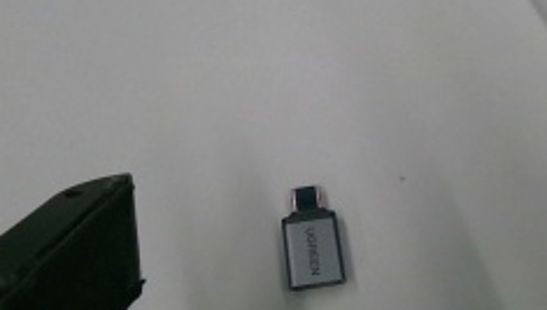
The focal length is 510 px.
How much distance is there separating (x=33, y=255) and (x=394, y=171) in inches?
3.83

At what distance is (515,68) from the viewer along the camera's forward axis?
0.146 meters

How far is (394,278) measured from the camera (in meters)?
0.128

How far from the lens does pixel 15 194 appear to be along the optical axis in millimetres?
153

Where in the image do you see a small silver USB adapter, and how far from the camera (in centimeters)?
[313,243], 12.7 centimeters

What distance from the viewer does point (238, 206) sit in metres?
0.141

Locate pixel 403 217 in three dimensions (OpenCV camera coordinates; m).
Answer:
(0.035, 0.017, 0.133)

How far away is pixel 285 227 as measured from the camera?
0.429ft

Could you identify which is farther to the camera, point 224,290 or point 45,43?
point 45,43

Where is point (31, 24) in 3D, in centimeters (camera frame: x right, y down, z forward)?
(-8.0, -4.4, 17.7)

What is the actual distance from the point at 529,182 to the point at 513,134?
15mm

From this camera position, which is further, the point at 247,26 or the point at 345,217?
the point at 247,26

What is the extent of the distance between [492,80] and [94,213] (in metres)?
0.118

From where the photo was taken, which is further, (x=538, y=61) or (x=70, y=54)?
(x=70, y=54)

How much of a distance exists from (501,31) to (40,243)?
14.0cm

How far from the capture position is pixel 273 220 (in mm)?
139

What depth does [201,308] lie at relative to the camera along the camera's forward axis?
13.2 centimetres

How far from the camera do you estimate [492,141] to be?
13.8cm
